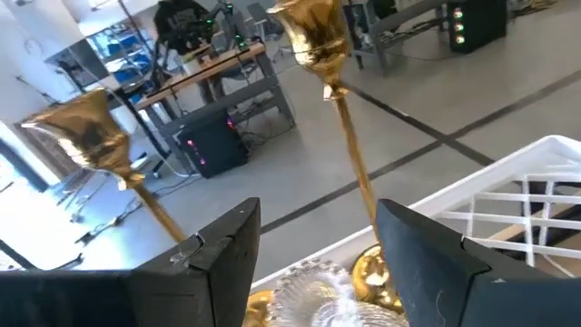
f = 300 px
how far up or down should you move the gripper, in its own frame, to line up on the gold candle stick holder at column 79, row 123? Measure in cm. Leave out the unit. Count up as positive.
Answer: 3.0
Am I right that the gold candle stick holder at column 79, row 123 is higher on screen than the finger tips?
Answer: yes
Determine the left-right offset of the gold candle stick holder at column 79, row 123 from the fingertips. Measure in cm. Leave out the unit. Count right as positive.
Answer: -10.1
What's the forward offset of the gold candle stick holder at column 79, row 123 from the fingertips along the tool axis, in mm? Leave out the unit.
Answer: 26
